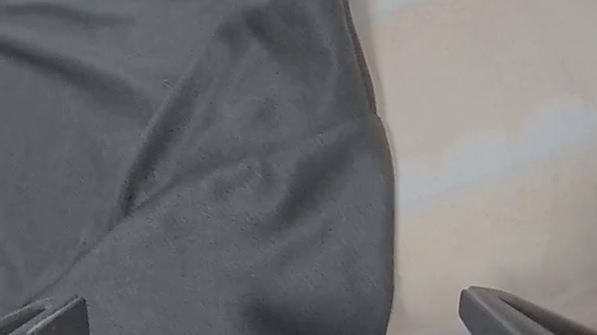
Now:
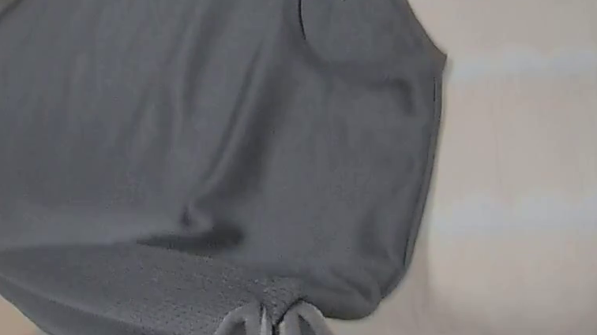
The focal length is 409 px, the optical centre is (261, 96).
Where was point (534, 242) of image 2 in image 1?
out of view
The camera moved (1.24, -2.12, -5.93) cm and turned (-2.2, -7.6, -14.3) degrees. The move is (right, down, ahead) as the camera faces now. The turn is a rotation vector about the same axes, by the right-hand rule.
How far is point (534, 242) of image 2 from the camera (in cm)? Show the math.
In image 1: out of view, so can't triangulate
Depth ~ 14.8 cm
